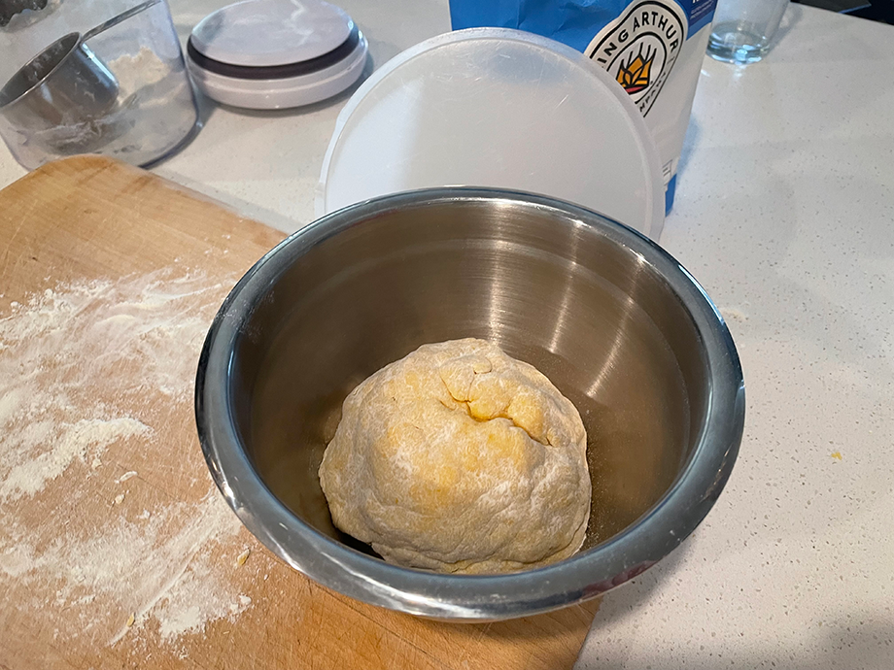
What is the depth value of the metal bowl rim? 0.291 m
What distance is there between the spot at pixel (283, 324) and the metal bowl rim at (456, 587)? 0.155 m
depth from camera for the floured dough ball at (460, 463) 0.376 m
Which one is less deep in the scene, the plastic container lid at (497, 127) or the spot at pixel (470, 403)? the spot at pixel (470, 403)
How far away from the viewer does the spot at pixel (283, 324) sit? 0.390 m
